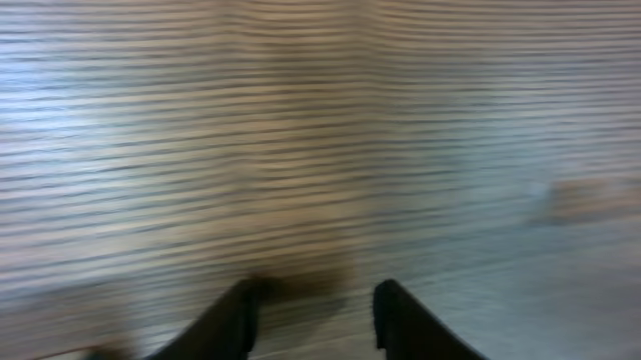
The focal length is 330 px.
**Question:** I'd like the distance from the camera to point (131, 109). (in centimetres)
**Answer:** 8.6 centimetres

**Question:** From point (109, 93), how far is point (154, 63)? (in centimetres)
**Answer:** 1.4 centimetres

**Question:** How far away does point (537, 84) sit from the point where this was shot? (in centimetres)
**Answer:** 11.4 centimetres

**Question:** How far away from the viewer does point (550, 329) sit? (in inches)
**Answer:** 5.0 inches

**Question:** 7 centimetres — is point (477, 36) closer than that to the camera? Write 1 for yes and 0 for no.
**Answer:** 0

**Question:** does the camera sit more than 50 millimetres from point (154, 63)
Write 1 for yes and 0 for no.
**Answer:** 1

